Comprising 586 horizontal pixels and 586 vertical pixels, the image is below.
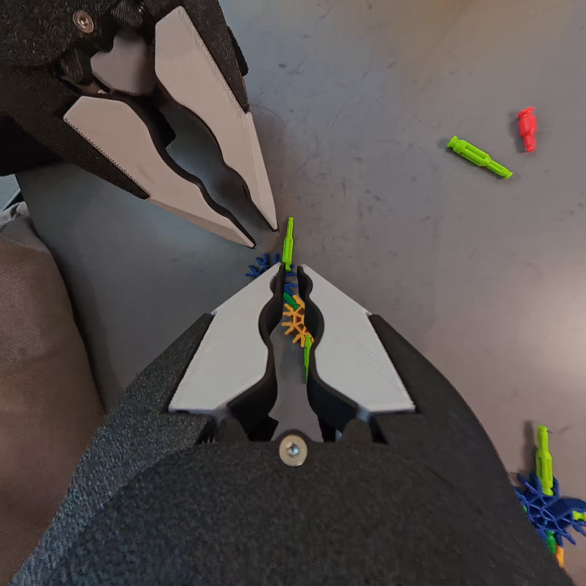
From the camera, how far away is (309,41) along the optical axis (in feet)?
0.526

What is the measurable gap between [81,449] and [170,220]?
0.621ft

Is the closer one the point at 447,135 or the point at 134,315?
the point at 447,135

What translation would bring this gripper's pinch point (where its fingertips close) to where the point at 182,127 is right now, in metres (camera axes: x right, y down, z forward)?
(-0.085, -0.112, 0.035)

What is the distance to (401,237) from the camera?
0.153m

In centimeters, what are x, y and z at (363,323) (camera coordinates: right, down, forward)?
(2.6, 1.1, 9.2)

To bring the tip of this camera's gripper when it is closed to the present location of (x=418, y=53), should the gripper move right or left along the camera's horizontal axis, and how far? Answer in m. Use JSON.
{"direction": "right", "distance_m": 0.074}

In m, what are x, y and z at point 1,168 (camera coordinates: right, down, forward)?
(-0.271, -0.115, 0.228)

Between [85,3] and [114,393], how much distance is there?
0.249 m

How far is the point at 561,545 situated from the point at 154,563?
217 mm

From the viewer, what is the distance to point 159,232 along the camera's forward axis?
19.9 cm

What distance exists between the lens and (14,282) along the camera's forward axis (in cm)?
17.6

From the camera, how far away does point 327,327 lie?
9.0 centimetres

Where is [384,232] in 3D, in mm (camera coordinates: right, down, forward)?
(58, -38, 155)

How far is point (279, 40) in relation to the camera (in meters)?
0.166

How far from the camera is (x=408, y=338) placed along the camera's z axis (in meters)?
0.155

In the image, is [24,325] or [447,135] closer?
[447,135]

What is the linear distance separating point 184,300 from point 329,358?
0.155 metres

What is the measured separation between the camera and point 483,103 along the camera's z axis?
0.453 feet

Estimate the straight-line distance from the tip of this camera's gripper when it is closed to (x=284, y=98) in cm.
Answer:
11.9

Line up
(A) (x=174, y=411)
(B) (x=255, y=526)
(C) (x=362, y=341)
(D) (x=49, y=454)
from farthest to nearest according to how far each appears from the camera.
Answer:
(D) (x=49, y=454) > (C) (x=362, y=341) > (A) (x=174, y=411) > (B) (x=255, y=526)

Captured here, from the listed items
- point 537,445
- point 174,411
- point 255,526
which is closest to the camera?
point 255,526

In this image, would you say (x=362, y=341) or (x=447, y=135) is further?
(x=447, y=135)

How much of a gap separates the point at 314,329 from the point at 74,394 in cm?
21.0

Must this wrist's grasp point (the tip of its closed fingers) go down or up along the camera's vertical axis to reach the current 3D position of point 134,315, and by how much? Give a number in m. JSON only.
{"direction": "down", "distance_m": 0.034}

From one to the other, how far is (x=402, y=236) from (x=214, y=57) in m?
0.130

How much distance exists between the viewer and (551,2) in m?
0.128
